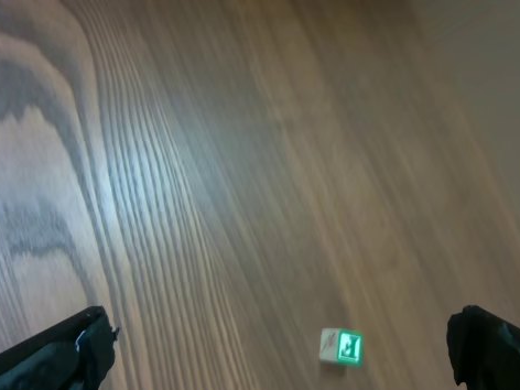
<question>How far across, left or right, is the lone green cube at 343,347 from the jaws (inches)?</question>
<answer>right 2.2 inches</answer>
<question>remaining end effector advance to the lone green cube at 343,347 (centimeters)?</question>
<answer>17.2 centimeters</answer>
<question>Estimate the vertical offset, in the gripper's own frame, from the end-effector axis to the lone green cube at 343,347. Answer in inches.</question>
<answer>down 8.1 inches</answer>
